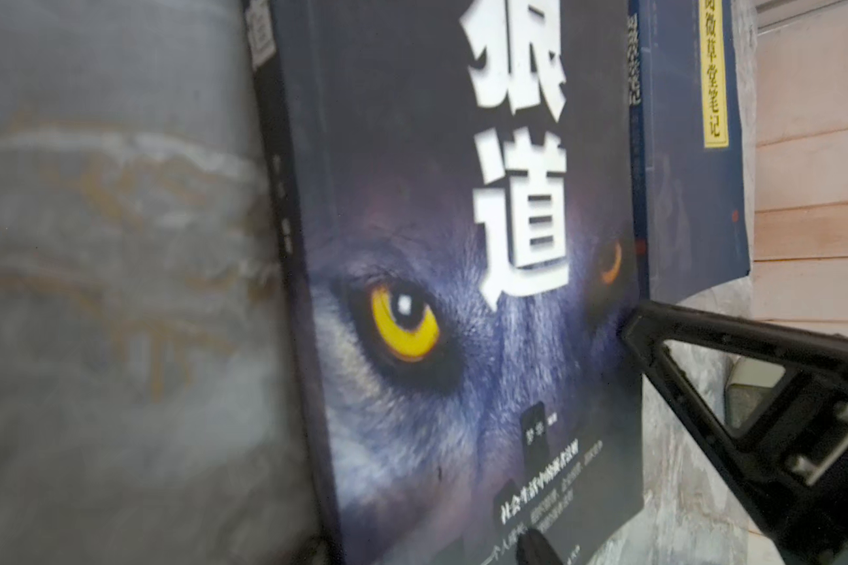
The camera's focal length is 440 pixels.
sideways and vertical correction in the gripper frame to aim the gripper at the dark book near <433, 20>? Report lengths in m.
0.002 meters right; 0.096 meters up
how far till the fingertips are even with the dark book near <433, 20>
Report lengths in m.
0.051 meters
